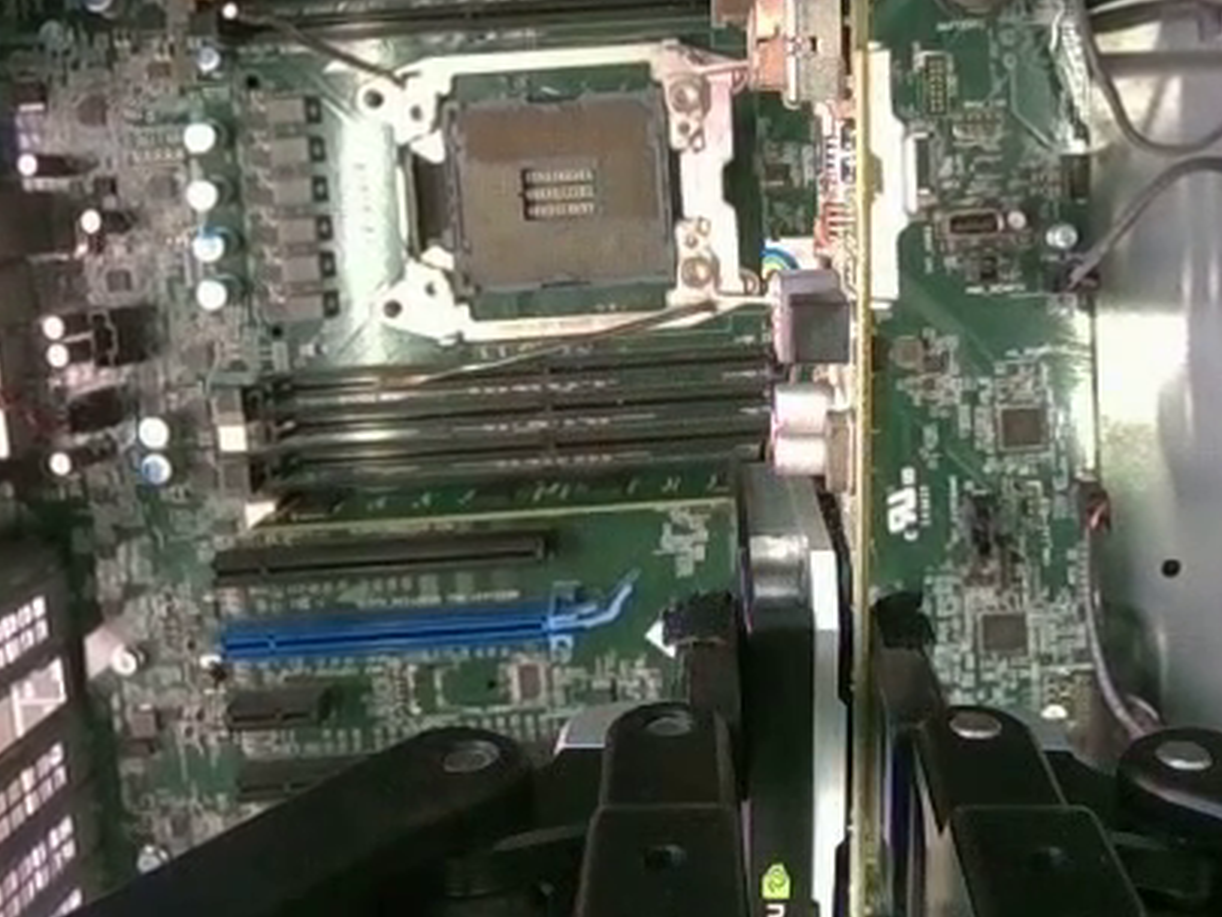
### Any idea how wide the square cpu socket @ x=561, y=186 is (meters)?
0.060 m

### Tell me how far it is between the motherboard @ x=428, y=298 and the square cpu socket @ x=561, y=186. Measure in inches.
1.8 in

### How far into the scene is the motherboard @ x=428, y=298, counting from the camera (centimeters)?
32.0 cm

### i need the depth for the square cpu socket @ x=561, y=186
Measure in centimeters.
31.8 cm

